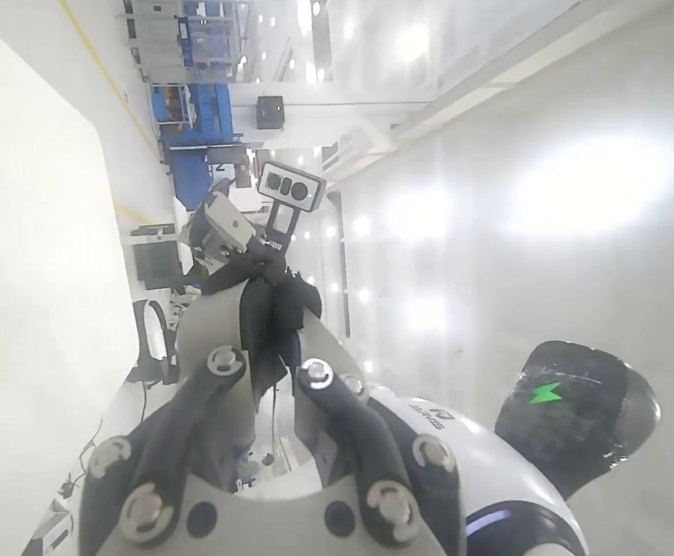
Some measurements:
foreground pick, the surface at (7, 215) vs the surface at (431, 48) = surface at (7, 215)
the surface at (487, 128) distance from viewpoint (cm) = 361
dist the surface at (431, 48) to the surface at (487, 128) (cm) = 145
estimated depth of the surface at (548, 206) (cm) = 289
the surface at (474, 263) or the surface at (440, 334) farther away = surface at (440, 334)
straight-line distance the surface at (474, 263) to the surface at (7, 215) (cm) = 389
